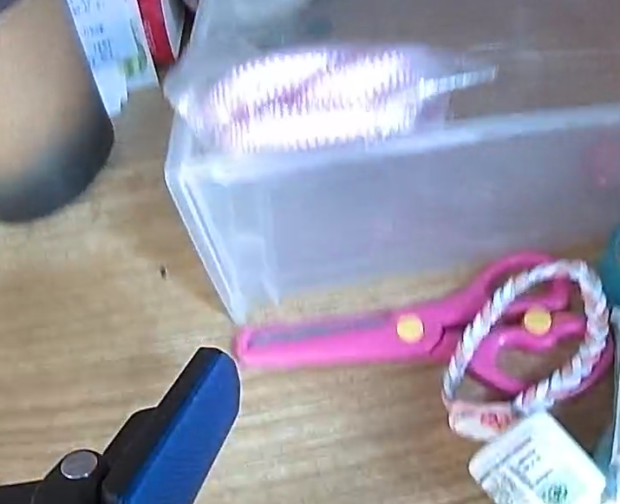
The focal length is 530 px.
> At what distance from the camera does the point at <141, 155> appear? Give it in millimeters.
Its depth is about 267 mm.
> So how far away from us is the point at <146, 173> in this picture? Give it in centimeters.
The depth is 25.8 cm.
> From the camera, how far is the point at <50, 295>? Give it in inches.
About 8.6 in.
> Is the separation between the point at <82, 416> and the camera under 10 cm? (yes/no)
No
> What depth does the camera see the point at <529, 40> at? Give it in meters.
Depth: 0.288 m.
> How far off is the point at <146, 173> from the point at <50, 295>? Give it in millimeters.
It comes to 78 mm.
